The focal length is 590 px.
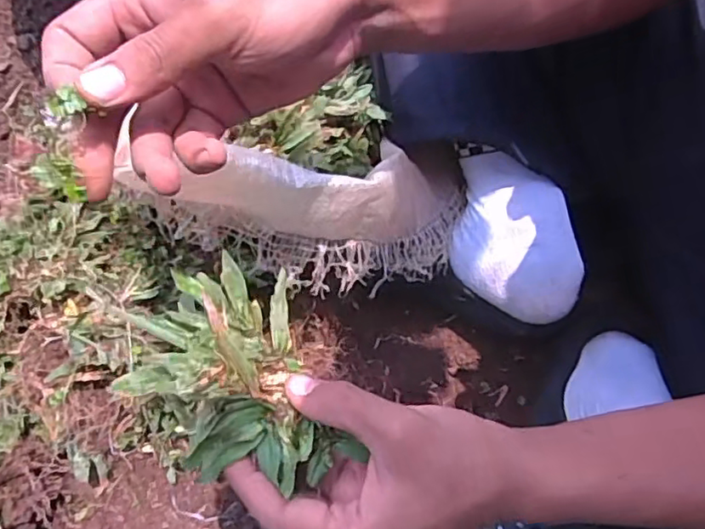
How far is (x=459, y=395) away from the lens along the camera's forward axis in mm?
609

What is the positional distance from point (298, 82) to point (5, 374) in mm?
384

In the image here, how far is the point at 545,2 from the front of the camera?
332 millimetres

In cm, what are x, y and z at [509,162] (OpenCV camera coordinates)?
(12.8, -8.2, 48.2)

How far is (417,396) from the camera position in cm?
58.8

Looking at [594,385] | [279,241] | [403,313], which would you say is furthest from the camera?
[403,313]

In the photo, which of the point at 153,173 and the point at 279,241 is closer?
the point at 153,173

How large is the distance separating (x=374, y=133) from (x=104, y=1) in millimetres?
295

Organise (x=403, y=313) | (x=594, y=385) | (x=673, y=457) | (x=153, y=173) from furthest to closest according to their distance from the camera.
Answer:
(x=403, y=313) > (x=594, y=385) > (x=673, y=457) > (x=153, y=173)

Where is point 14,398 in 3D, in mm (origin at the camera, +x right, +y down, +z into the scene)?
(-281, 111, 494)

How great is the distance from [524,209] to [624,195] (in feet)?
0.74

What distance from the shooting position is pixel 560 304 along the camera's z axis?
51.3 centimetres

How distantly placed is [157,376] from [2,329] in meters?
0.27

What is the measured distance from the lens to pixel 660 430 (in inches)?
11.86

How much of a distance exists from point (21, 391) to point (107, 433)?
78 mm

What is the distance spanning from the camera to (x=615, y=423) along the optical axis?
0.31 meters

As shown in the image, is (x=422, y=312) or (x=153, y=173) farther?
(x=422, y=312)

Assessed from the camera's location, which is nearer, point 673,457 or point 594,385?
point 673,457

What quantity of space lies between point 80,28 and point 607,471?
30.4cm

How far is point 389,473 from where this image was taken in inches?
10.63

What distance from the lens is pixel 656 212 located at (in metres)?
0.64

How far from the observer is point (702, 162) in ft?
2.05

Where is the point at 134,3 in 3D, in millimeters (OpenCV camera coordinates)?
(-89, -107, 243)
